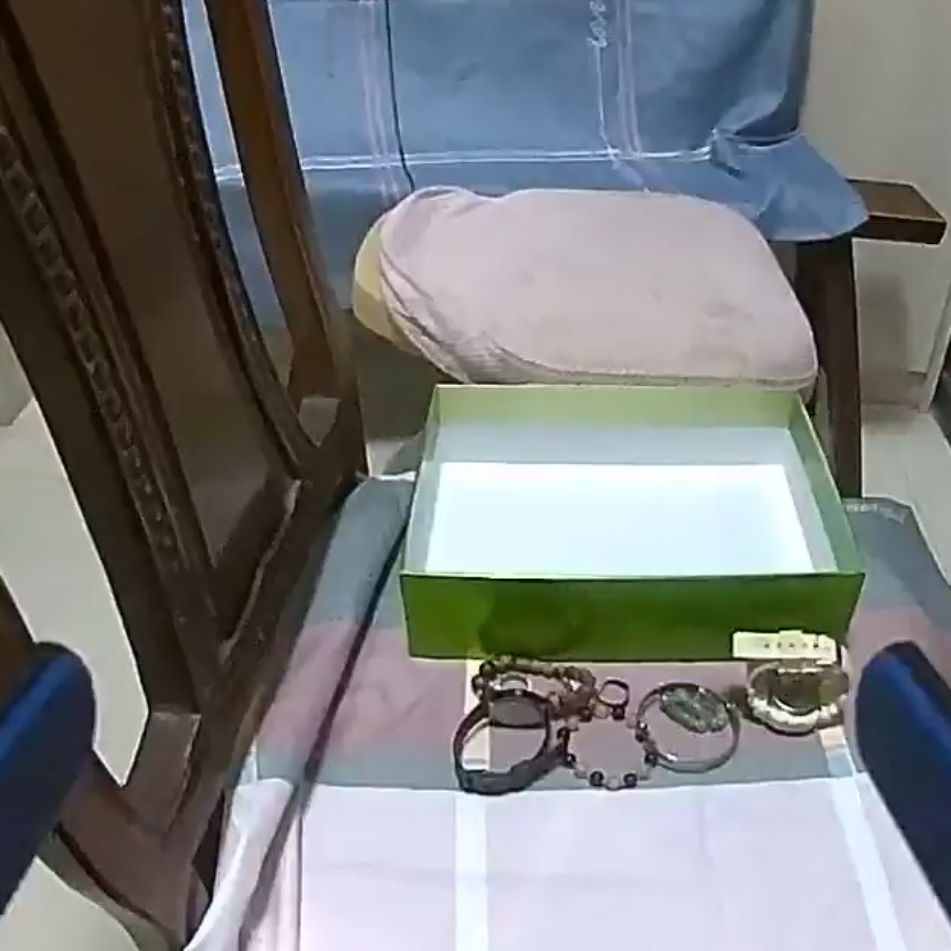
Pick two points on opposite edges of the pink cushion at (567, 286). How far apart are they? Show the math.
Physical span ~ 37.2 cm
Edge pixels: (382, 283), (791, 291)
Apparent span = sqrt((791 - 382)**2 + (291 - 283)**2) = 409 px
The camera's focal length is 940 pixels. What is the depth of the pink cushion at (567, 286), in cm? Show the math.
Distance = focal length * physical span / apparent span = 940 * 37.2 / 409 = 85.5 cm
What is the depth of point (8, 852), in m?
0.081
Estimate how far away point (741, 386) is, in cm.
67.6
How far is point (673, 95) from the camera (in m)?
1.229
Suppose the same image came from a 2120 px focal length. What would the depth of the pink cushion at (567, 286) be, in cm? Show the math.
Distance = focal length * physical span / apparent span = 2120 * 37.2 / 409 = 192.8 cm
